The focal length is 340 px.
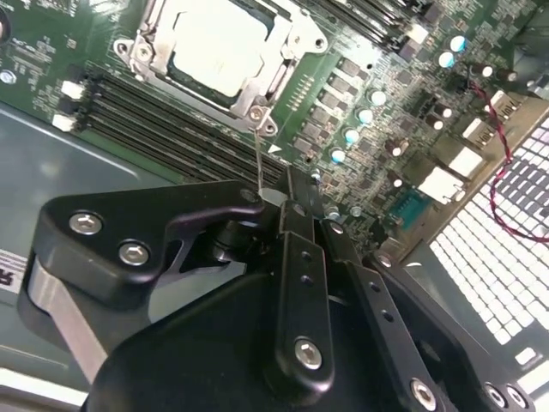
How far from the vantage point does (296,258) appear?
0.293ft

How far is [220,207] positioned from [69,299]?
45mm

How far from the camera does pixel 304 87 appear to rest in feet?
0.665

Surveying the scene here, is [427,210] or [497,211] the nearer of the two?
[497,211]

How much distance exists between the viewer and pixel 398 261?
22.9 centimetres

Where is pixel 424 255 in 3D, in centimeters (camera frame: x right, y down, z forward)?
(9.5, 3.2, 21.3)

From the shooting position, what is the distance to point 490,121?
0.651ft

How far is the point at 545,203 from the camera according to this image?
15.7 cm

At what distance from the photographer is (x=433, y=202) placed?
22.4 centimetres

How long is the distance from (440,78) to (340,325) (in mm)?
179

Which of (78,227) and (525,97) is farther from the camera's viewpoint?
(525,97)

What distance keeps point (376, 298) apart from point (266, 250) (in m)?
0.036

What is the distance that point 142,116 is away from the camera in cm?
20.7

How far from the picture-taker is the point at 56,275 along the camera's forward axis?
0.222 ft

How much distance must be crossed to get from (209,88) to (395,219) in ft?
0.508

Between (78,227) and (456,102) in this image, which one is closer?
(78,227)

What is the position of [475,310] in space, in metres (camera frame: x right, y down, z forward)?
(0.100, 0.052, 0.166)

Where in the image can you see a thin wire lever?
[259,154]
